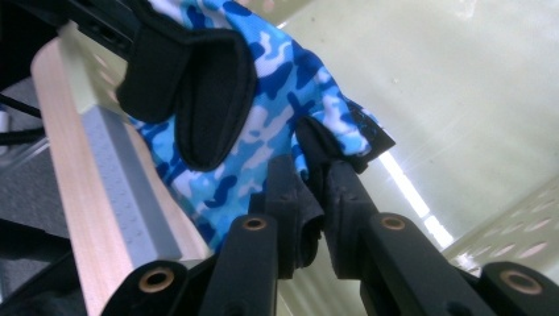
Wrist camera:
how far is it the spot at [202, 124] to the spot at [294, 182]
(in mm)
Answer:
38 millimetres.
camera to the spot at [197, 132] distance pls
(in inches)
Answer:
3.8 inches.
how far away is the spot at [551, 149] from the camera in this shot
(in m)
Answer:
0.150 metres.
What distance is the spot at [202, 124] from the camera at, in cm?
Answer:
9.5 centimetres.
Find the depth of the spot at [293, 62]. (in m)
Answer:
0.086 metres.
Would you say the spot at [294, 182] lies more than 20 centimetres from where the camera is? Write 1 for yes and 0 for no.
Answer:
0
